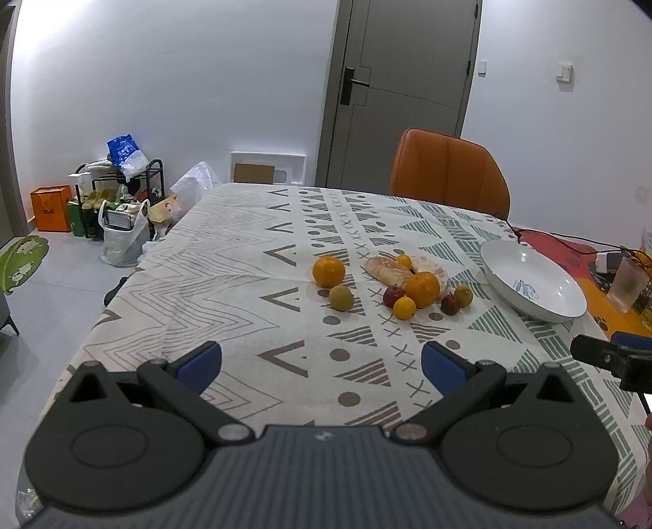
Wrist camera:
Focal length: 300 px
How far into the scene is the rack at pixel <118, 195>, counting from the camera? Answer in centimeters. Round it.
Looks like 156 cm.
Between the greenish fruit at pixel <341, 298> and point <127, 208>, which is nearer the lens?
The nearer one is the greenish fruit at pixel <341, 298>.
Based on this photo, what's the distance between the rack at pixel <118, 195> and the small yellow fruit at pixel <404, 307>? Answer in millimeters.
approx 1926 mm
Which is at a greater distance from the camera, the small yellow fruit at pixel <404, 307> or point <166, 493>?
The small yellow fruit at pixel <404, 307>, it's more distant.
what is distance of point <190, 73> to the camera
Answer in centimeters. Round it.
I'd say 138 cm.
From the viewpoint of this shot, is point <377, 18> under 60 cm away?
no
